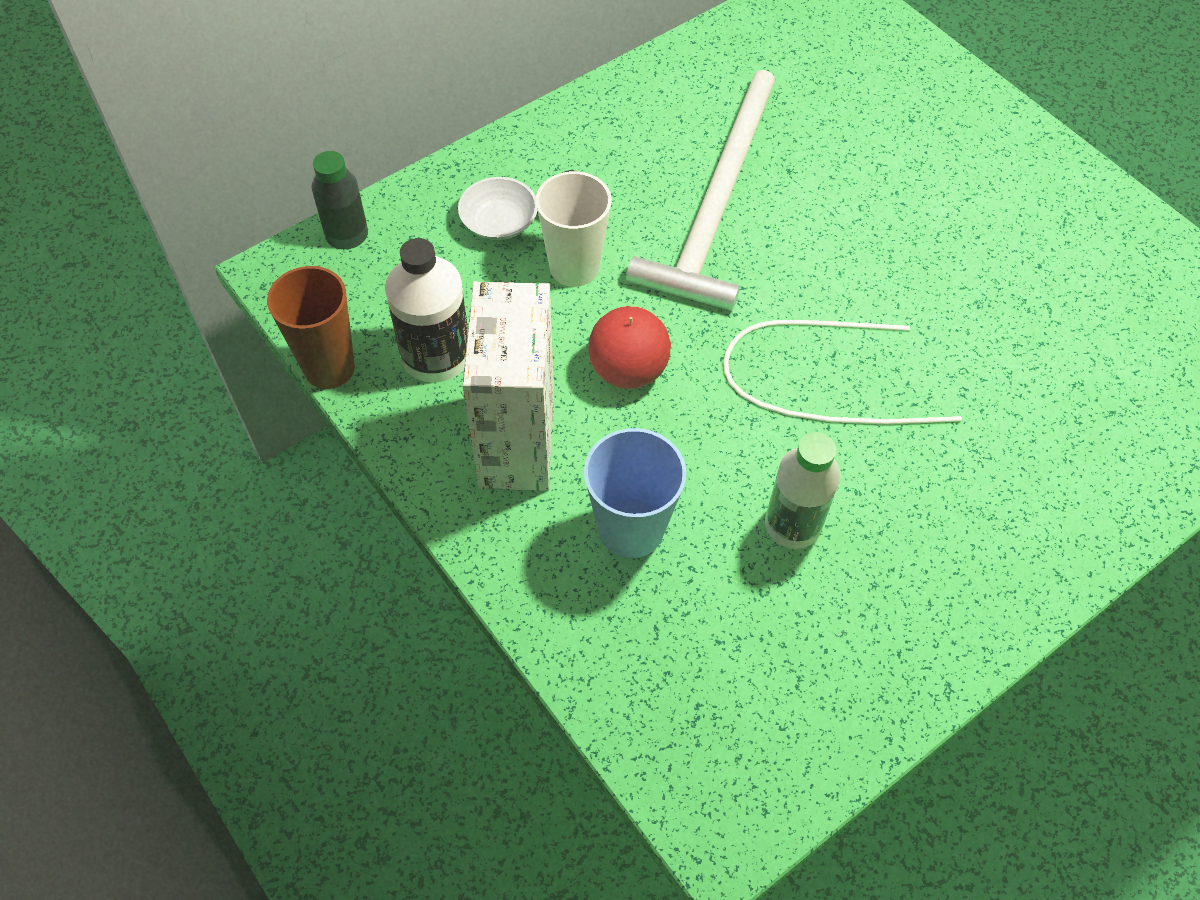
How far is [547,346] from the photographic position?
0.999 meters

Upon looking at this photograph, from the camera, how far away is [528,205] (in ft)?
4.106

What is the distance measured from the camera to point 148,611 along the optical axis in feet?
5.607

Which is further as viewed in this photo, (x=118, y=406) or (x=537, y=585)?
(x=118, y=406)

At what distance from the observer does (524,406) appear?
38.41 inches

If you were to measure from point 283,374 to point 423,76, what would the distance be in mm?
483

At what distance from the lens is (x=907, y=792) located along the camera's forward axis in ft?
5.217

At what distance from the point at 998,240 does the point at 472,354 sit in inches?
23.77

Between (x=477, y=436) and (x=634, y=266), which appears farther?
(x=634, y=266)

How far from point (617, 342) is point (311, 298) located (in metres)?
0.284

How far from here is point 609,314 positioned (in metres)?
1.119

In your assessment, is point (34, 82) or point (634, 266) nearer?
point (634, 266)

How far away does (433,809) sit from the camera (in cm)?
157.2

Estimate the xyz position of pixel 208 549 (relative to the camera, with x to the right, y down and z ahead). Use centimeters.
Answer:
(-56.8, 14.4, 175.9)

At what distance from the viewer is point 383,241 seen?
4.078 ft

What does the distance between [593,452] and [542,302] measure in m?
0.130

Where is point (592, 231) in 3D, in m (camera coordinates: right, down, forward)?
(-0.007, -0.205, 1.137)
